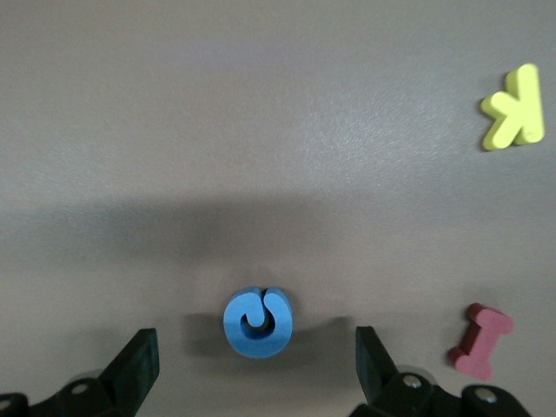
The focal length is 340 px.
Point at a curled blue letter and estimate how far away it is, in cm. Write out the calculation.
Location: (258, 322)
Endpoints: (222, 322), (293, 322)
Size in the image = 293 - 222 = 71 px
Actual size: about 3.1 cm
Depth = focal length * actual size / size in the image = 340 * 3.1 / 71 = 14.8 cm
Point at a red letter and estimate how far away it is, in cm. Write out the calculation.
Location: (479, 340)
Endpoints: (465, 374), (494, 309)
Size in the image = sqrt((494 - 465)^2 + (374 - 309)^2) = 71 px
Actual size: about 3.3 cm
Depth = focal length * actual size / size in the image = 340 * 3.3 / 71 = 15.8 cm
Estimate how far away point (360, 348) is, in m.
0.137
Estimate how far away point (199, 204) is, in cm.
15.5
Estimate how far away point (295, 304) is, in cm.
15.8
